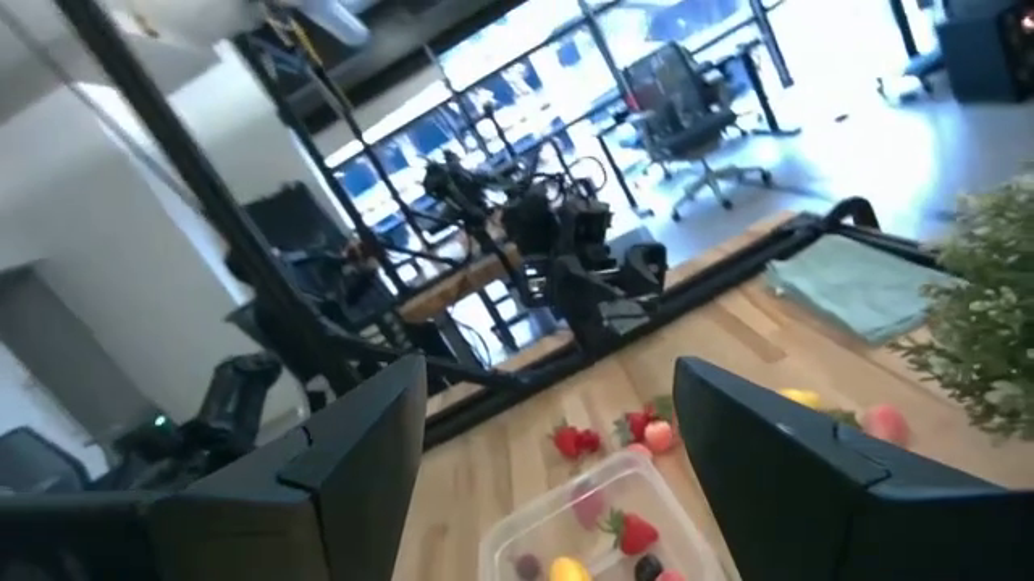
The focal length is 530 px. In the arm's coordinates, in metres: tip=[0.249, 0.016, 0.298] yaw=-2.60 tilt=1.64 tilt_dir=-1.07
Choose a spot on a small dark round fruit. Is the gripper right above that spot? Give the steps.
Small dark round fruit: pixel (648, 557)
Going straight down, the gripper lands: below the image
Offset right in the image ≈ -0.053 m
Offset up in the image ≈ 0.255 m
Image right, in the arm's axes = (cos(yaw), sin(yaw)) = (cos(-2.60), sin(-2.60)) = (-0.857, -0.516)
Image up, in the arm's axes = (-sin(yaw), cos(yaw)) = (0.516, -0.857)
Move = offset right * image right + offset up * image up = -0.053 * (-0.857, -0.516) + 0.255 * (0.516, -0.857) = (0.177, -0.191) m
Goal = tip + move = (0.249, 0.016) + (0.177, -0.191) = (0.426, -0.175) m
Distance to move = sqrt(0.177^2 + (-0.191)^2) = 0.260 m
Lined up (within 0.02 m)? 0.260 >= 0.02, so no
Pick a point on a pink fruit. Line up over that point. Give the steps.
Pink fruit: pixel (884, 425)
Going straight down, the gripper lands: below the image
Offset right in the image ≈ 0.164 m
Offset up in the image ≈ 0.272 m
Image right, in the arm's axes = (cos(yaw), sin(yaw)) = (cos(-2.60), sin(-2.60)) = (-0.857, -0.516)
Image up, in the arm's axes = (-sin(yaw), cos(yaw)) = (0.516, -0.857)
Move = offset right * image right + offset up * image up = 0.164 * (-0.857, -0.516) + 0.272 * (0.516, -0.857) = (0.000, -0.318) m
Goal = tip + move = (0.249, 0.016) + (0.000, -0.318) = (0.249, -0.302) m
Distance to move = sqrt(0.000^2 + (-0.318)^2) = 0.318 m
Already lined up (within 0.02 m)? 0.318 >= 0.02, so no
